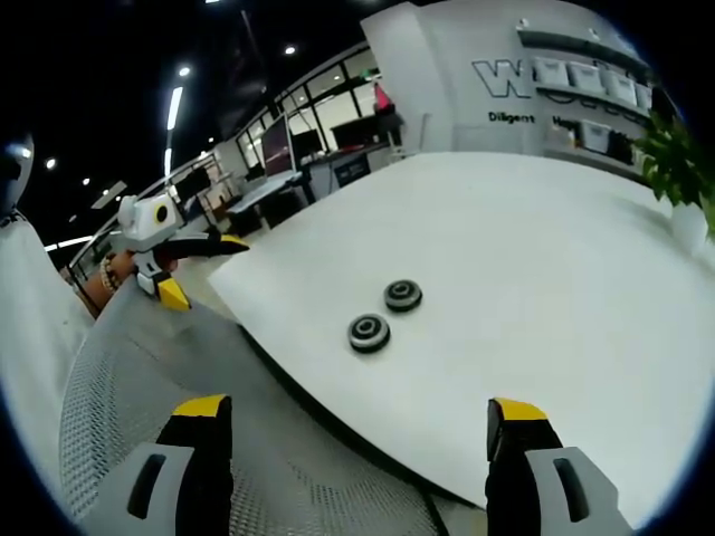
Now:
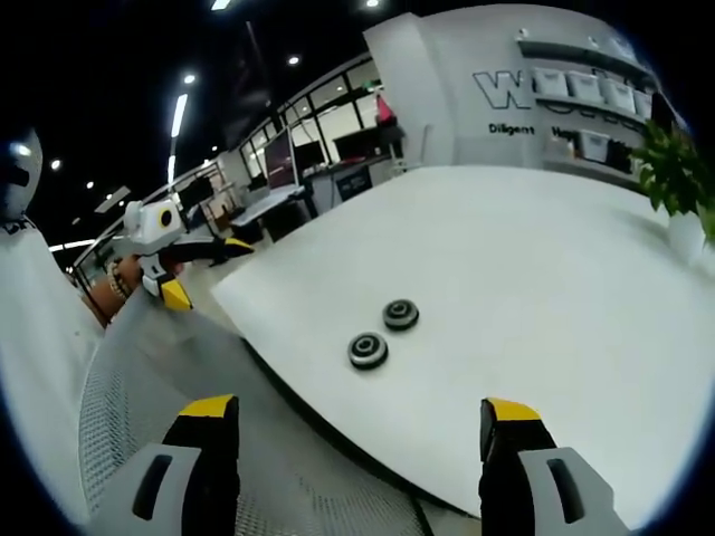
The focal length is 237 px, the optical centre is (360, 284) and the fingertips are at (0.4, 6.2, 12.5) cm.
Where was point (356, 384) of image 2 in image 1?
[357, 368]
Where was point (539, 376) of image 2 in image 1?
[541, 364]
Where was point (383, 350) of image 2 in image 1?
[385, 333]
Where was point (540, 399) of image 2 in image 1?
[541, 387]
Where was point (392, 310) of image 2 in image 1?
[394, 291]
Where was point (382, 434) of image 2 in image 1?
[385, 422]
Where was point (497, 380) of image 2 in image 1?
[500, 366]
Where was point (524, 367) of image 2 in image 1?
[526, 354]
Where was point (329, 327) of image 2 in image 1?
[327, 311]
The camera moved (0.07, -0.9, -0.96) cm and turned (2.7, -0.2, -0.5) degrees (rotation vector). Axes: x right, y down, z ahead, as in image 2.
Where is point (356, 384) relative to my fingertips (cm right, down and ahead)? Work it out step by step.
Match in image 1: (357, 368)
Lens distortion: small
Without the rotation = (357, 368) rotated by (-2.7, 0.2, 0.5) degrees = (357, 381)
Disparity in y = 381 - 384 = -3 px, too small to triangulate
Depth by eye ≈ 23.0 cm
Right of the camera ≈ -0.4 cm
Down from the camera ≈ 10.5 cm
From the fingertips = (right, down, depth) - fingertips = (-0.4, 10.5, 23.0) - (0.4, 6.2, 12.5) = (-0.8, 4.3, 10.5) cm
Between the fingers? no
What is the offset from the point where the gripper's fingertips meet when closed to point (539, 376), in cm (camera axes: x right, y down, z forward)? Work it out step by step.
Match in image 1: (541, 364)
Lens distortion: too large to triangulate
Depth by eye ≈ 16.6 cm
Right of the camera ≈ 17.2 cm
Down from the camera ≈ 8.9 cm
From the fingertips = (right, down, depth) - fingertips = (17.2, 8.9, 16.6) - (0.4, 6.2, 12.5) = (16.8, 2.7, 4.1) cm
Between the fingers? no
